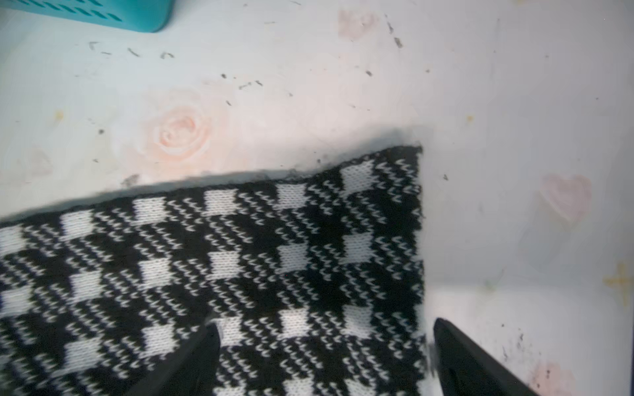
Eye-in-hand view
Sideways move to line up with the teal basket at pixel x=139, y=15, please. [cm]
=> 11.6cm left.
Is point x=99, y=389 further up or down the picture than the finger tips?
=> Down.
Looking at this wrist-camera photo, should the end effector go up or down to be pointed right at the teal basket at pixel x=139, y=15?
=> Up.
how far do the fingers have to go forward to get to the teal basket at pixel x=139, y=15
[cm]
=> 11.5cm.
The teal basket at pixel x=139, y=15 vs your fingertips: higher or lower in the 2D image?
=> Higher.
